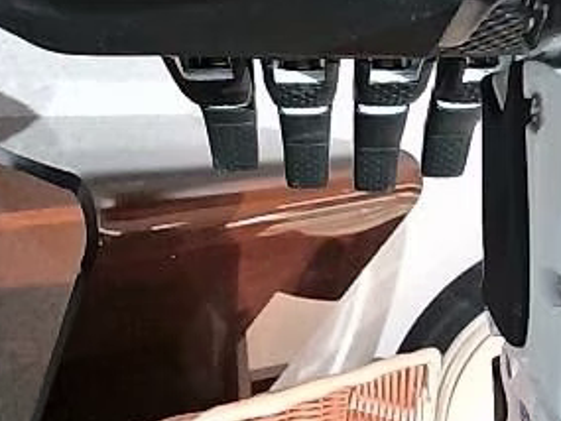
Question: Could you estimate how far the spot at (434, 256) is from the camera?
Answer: 112.1 centimetres

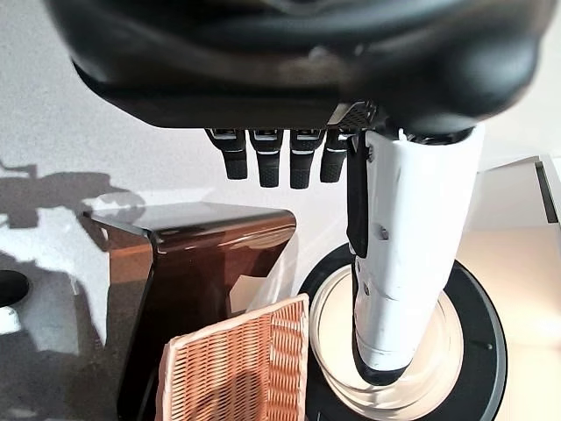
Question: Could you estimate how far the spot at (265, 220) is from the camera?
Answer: 50.7 centimetres

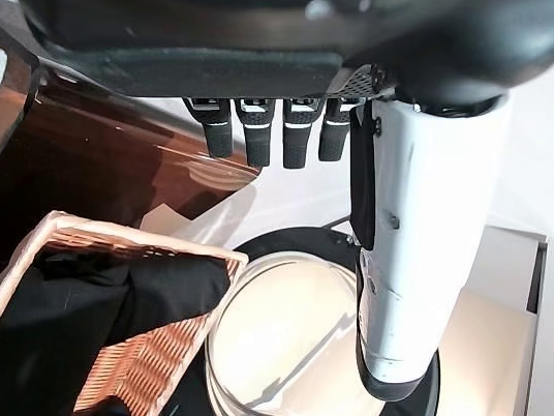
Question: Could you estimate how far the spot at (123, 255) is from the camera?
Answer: 32.6 centimetres

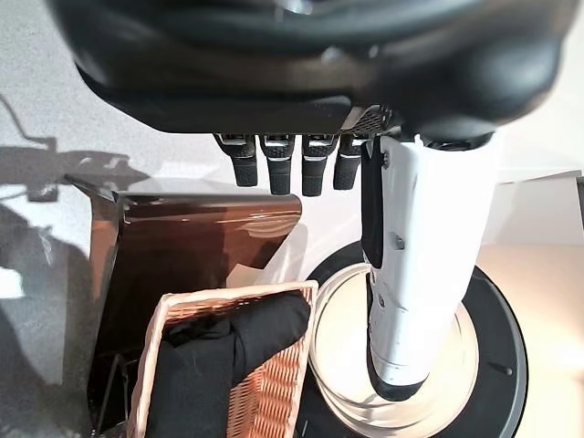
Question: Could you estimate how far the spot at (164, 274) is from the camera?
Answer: 39.9 centimetres

